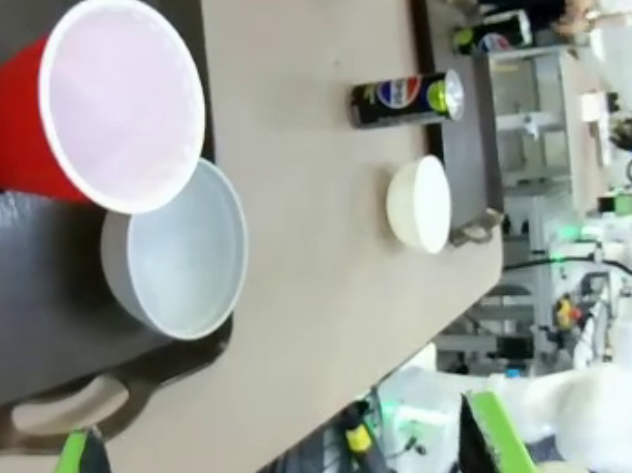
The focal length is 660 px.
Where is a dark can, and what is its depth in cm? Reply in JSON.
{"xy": [430, 98], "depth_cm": 64.8}
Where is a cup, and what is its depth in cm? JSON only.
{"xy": [93, 116], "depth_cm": 34.8}
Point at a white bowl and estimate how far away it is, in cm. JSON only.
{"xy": [172, 258], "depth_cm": 44.2}
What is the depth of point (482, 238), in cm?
98.2
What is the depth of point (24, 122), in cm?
27.4
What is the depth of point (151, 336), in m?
0.457
